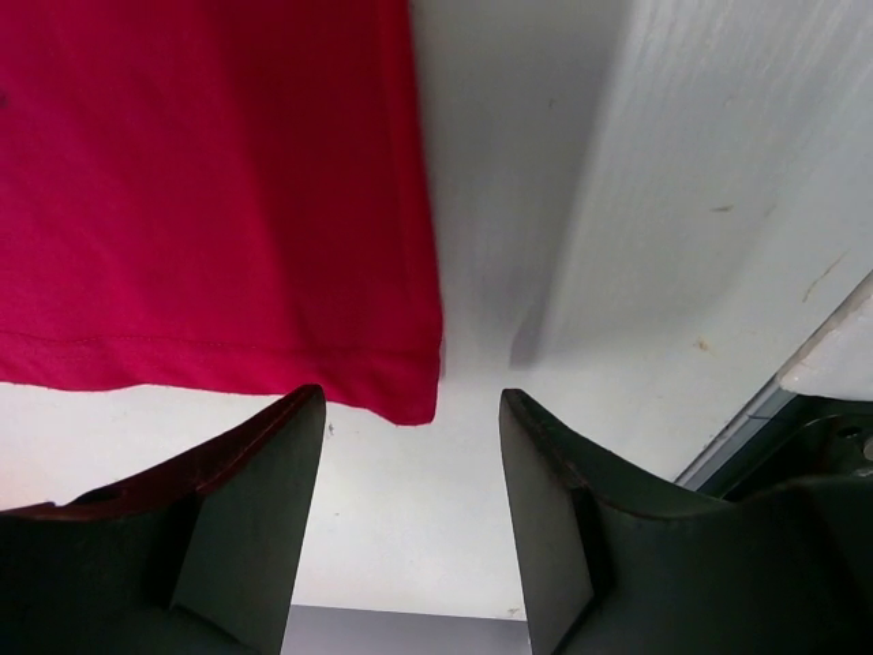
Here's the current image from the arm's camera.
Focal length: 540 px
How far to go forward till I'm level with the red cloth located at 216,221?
13 millimeters ahead.
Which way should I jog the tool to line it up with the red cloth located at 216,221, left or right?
That's left.
